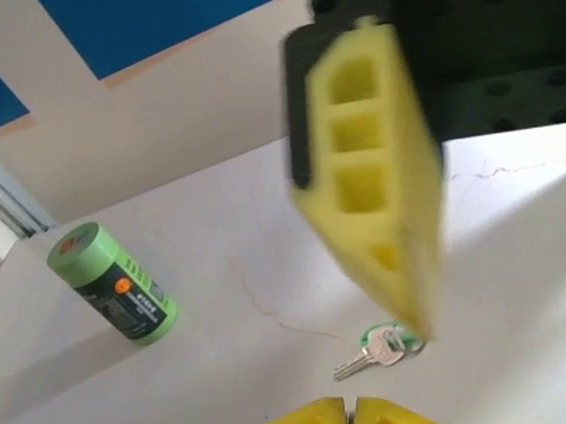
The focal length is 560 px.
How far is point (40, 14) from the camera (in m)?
0.65
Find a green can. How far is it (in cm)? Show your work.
Pixel: (88, 258)
Edge pixels: (64, 235), (163, 334)
Size in pixels = √((163 − 64)² + (334 − 235)²) = 140 px
Physical size ≈ 11.4 cm
Depth = focal length × physical size ÷ size in pixels = 560 × 11.4 ÷ 140 = 45.6 cm
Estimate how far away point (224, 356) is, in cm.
43.4
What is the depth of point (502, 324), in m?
0.35
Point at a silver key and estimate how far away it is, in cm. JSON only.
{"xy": [380, 352], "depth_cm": 37.0}
